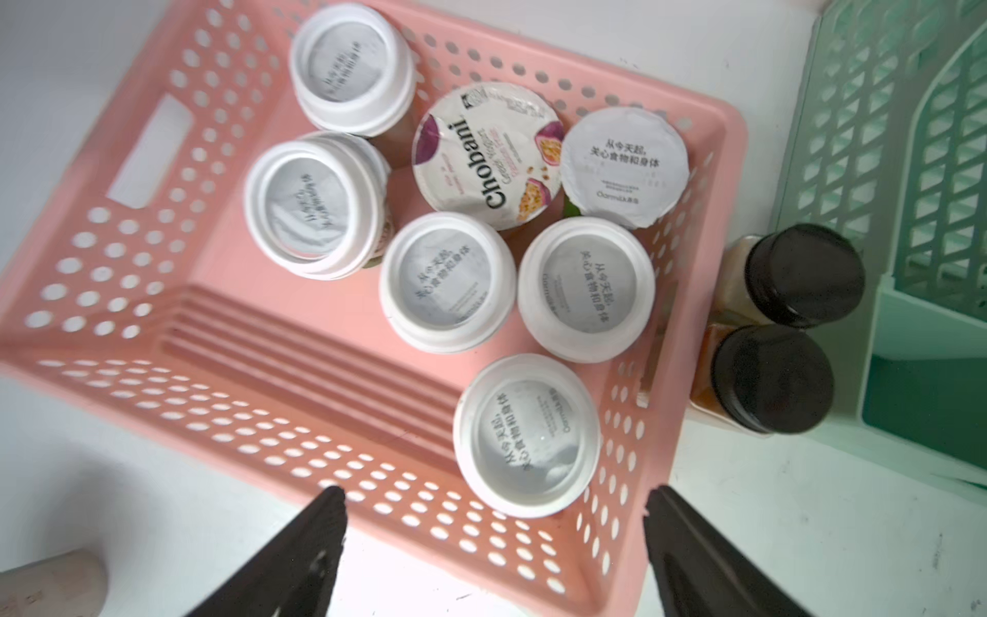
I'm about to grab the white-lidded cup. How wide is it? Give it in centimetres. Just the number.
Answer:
6.7
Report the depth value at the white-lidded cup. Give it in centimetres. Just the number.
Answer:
16.4
